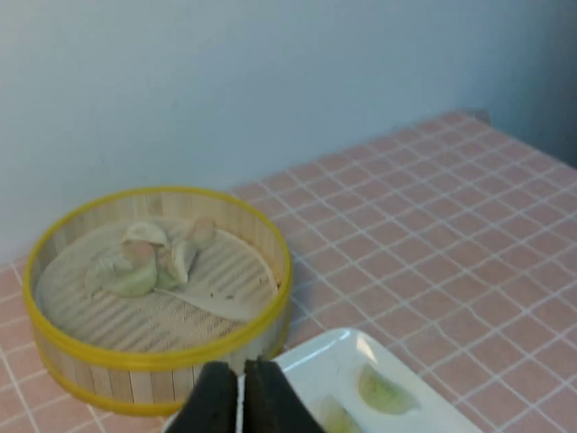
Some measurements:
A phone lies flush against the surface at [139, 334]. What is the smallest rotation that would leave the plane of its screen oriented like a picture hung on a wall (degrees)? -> 88
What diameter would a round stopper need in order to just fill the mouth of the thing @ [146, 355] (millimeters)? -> 247
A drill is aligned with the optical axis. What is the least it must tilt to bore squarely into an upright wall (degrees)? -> 36
